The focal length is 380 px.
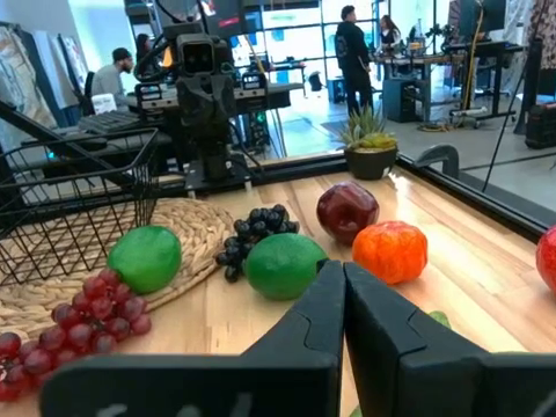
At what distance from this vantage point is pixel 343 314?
0.242 ft

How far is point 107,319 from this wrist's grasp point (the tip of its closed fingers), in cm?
30.4

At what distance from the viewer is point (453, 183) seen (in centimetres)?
60.2

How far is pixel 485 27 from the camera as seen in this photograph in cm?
437.2

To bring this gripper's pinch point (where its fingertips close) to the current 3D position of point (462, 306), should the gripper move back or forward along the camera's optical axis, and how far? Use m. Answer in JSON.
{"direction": "forward", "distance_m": 0.236}

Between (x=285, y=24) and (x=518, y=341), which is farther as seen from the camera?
(x=285, y=24)

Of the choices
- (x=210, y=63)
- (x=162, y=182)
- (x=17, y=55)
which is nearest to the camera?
(x=210, y=63)

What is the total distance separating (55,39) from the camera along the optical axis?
17.308 feet

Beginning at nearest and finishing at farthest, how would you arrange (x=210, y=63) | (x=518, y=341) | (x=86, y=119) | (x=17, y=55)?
1. (x=518, y=341)
2. (x=210, y=63)
3. (x=86, y=119)
4. (x=17, y=55)

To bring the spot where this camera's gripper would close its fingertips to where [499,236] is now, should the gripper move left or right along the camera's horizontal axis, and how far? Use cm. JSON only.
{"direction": "right", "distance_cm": 26.3}

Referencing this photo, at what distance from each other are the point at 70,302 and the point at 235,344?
0.671ft

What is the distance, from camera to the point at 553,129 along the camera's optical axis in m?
3.451

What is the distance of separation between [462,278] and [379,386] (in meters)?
0.364

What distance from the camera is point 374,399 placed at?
2.87 inches

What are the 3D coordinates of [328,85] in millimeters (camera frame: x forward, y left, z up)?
(5516, -755, 1824)

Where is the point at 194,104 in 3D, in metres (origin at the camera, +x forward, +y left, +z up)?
(0.523, 0.113, 0.141)

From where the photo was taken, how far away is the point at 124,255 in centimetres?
38.6

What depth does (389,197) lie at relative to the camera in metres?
0.613

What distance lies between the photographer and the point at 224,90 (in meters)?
0.533

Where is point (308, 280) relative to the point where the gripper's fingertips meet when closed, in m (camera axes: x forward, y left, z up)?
(0.258, -0.011, -0.051)

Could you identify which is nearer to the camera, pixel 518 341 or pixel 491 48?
pixel 518 341

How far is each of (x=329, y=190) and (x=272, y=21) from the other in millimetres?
5396

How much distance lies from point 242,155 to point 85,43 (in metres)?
5.662

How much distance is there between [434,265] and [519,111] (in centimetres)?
523.9

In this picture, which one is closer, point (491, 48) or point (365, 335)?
point (365, 335)

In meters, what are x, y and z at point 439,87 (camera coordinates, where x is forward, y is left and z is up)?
(5.364, -2.394, 1.792)

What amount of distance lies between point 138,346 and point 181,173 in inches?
22.33
